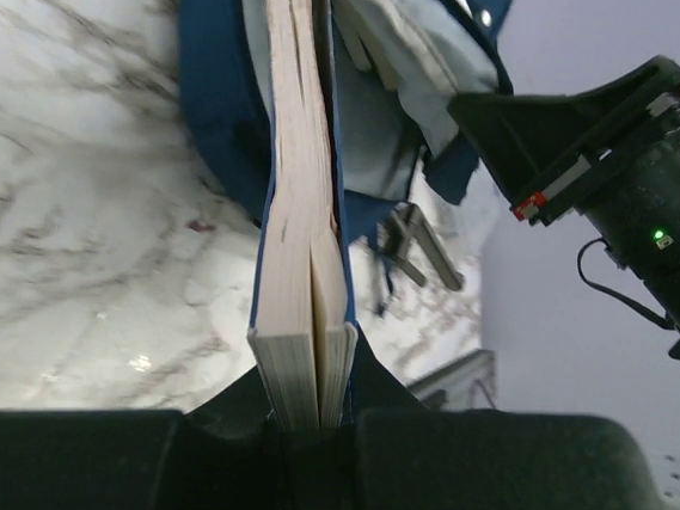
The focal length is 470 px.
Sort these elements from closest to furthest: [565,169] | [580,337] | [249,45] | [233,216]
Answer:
[565,169]
[249,45]
[233,216]
[580,337]

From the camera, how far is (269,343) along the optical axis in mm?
67

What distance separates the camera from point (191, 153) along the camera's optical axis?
1.188 feet

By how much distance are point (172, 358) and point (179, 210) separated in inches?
4.37

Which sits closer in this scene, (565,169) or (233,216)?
(565,169)

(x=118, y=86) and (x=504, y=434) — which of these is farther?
(x=118, y=86)

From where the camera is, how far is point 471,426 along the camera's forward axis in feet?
0.106

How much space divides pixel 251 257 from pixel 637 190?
0.950 ft

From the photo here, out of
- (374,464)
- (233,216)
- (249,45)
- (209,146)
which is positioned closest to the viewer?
(374,464)

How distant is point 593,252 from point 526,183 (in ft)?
1.868

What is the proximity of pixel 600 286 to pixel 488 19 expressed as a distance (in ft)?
1.483

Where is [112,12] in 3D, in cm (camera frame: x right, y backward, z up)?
(-15.0, -31.4, 16.0)

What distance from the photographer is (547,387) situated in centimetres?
81.5

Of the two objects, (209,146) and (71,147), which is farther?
(209,146)

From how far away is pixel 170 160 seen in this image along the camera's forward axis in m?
0.347

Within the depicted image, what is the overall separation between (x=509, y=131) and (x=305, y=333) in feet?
0.822

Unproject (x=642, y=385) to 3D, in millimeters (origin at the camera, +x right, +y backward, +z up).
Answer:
(478, -719, -206)

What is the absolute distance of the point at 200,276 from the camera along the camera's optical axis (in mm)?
368

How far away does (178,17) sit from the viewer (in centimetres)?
35.2

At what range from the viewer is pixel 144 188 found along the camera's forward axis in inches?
13.02

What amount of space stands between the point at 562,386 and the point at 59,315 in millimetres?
783

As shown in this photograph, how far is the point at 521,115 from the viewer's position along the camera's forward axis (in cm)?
27.0

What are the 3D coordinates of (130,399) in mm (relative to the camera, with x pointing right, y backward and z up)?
(-146, -324, -101)
